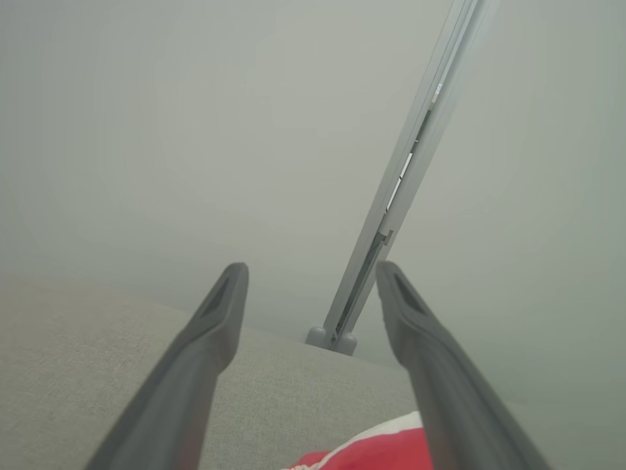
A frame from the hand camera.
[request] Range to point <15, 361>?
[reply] 10.5 inches
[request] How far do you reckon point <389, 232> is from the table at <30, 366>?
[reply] 21.8 inches
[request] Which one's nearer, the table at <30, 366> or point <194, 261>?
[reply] The table at <30, 366>
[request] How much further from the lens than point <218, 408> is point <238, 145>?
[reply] 11.8 inches
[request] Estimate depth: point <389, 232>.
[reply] 25.3 inches
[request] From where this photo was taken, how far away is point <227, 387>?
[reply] 12.3 inches
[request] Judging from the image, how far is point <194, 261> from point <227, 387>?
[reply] 15.5 inches
